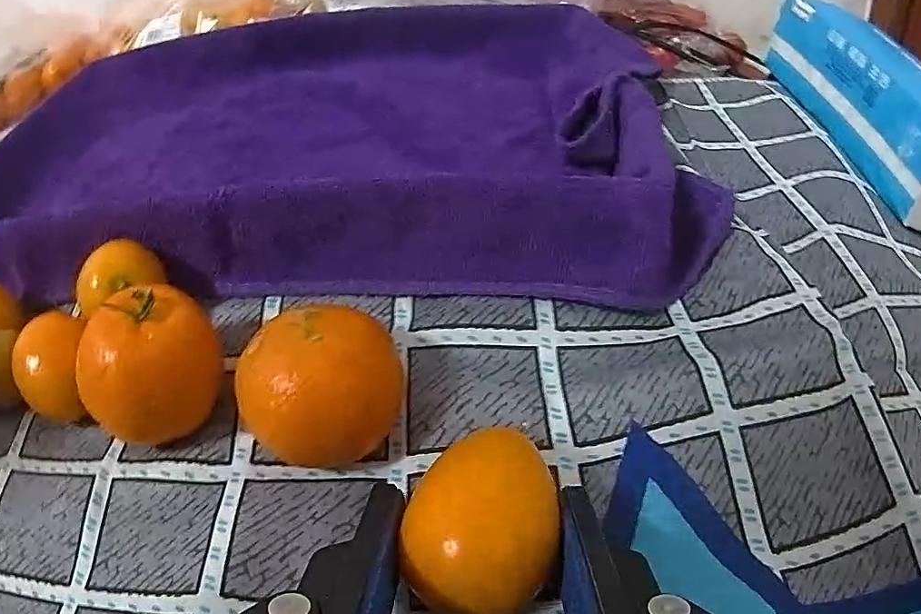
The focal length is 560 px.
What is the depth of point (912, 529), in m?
0.101
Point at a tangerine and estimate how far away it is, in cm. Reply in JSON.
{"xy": [319, 375], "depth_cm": 11.8}
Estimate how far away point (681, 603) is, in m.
0.074
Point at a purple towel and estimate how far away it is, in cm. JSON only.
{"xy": [470, 150], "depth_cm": 22.1}
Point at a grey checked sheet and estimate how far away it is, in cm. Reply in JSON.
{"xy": [808, 375], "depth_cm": 13.6}
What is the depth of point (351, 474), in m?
0.132
